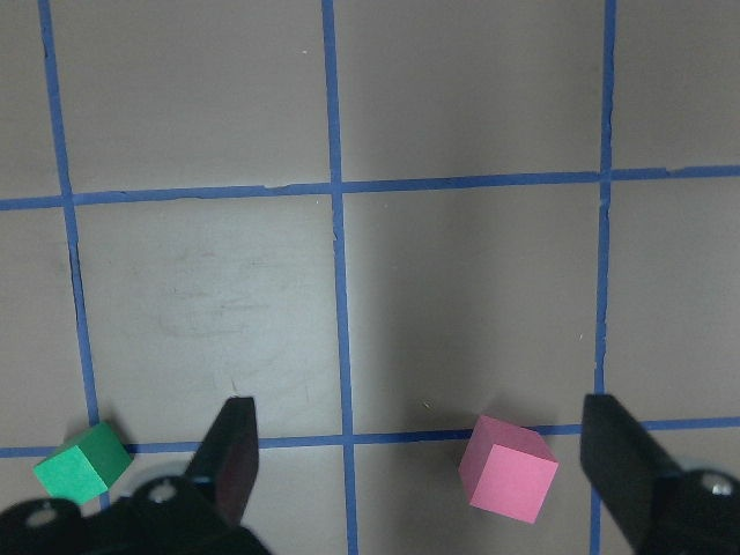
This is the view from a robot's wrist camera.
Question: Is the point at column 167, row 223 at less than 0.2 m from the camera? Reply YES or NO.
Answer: NO

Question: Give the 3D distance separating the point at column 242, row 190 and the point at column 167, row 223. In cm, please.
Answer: around 7.4 cm

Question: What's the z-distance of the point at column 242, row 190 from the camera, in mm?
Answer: around 477 mm

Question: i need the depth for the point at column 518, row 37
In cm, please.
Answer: around 46.0 cm

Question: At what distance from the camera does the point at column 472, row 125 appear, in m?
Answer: around 0.470 m

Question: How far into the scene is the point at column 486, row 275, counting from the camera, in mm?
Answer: around 491 mm

